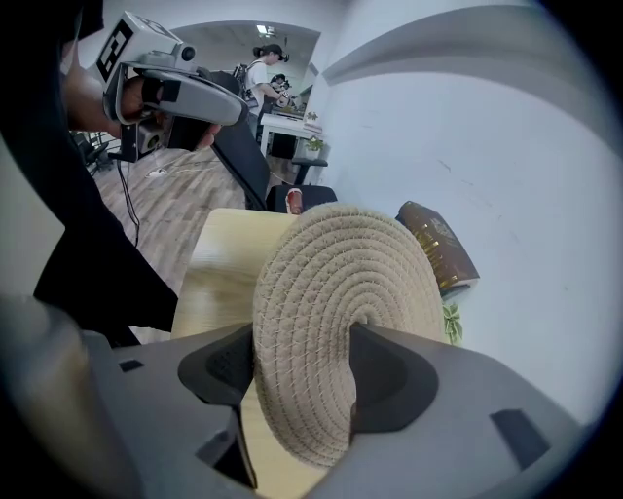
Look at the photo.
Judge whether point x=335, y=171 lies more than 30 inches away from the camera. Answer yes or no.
Yes
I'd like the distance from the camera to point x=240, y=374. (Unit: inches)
2.4 inches
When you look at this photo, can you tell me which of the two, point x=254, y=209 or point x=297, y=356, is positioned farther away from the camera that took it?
Point x=254, y=209
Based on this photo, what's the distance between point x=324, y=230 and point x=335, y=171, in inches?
47.6 inches
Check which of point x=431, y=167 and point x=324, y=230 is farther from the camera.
Point x=431, y=167
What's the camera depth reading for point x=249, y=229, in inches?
11.2 inches
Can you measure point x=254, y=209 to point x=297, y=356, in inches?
23.8 inches
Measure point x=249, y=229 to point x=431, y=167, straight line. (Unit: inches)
23.2 inches
